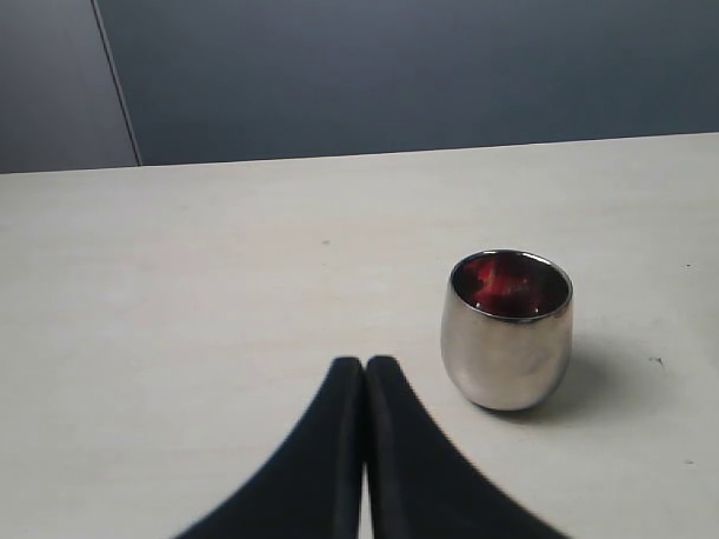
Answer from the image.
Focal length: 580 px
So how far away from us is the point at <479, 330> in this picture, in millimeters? about 331 mm
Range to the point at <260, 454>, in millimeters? about 349 mm
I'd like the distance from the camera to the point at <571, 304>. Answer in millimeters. about 332 mm
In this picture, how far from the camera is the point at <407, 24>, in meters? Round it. about 0.86 m
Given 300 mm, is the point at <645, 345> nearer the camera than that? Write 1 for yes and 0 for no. 0
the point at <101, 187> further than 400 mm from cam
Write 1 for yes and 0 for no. 1
